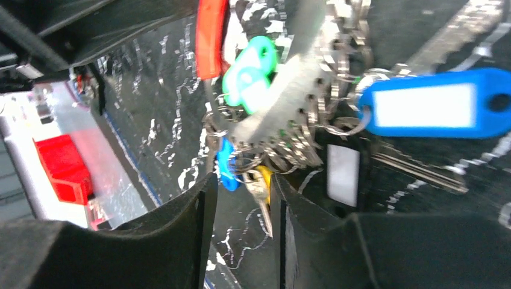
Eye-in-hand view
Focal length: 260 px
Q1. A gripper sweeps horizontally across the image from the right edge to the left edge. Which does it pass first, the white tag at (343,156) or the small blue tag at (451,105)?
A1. The small blue tag.

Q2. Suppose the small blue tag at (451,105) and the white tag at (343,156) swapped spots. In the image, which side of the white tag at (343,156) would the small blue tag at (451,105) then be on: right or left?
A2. Left.

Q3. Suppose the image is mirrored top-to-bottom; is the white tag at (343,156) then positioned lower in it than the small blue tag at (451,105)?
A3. No.

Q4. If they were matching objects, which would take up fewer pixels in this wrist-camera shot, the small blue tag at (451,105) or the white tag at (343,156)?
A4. The white tag.

